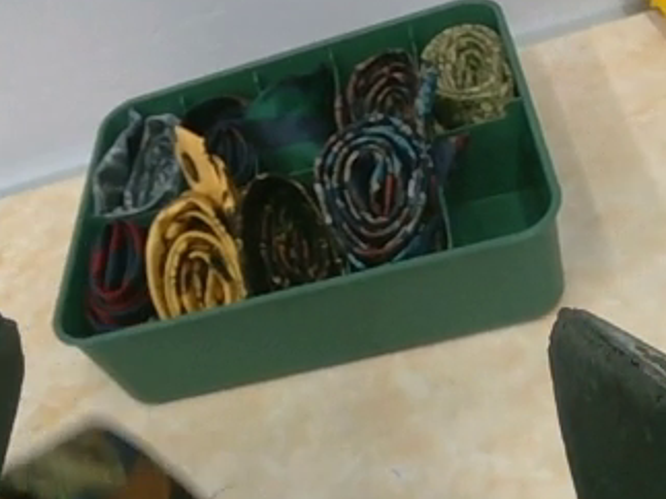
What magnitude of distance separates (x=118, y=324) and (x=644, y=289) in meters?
0.311

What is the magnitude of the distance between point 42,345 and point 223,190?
0.675 ft

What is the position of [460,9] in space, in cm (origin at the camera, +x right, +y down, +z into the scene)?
(8.9, -16.9, 62.3)

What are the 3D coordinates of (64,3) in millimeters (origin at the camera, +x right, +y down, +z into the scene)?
(-215, -198, 699)

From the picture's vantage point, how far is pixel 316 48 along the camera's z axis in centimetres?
64.2

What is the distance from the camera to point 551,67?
0.678 metres

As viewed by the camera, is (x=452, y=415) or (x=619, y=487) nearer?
(x=619, y=487)

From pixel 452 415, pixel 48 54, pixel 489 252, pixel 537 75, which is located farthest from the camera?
pixel 48 54

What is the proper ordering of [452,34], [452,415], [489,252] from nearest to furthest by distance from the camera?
[489,252] → [452,415] → [452,34]

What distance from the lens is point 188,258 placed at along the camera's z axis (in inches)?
21.14

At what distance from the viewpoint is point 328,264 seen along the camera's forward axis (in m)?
0.521

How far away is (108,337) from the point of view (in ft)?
1.675

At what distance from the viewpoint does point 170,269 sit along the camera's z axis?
1.750 feet

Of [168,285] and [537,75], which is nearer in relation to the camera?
[168,285]

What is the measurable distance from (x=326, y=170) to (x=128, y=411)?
8.31 inches

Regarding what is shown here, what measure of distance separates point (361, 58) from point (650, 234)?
234 mm

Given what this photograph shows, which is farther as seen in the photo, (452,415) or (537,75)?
(537,75)

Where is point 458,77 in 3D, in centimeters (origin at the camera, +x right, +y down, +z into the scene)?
(8.4, -11.7, 60.1)

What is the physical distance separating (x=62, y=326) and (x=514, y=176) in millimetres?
300

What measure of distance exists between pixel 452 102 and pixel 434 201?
0.088m

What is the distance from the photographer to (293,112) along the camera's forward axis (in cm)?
58.4

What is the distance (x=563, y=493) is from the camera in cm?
45.6

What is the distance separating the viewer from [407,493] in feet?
1.582
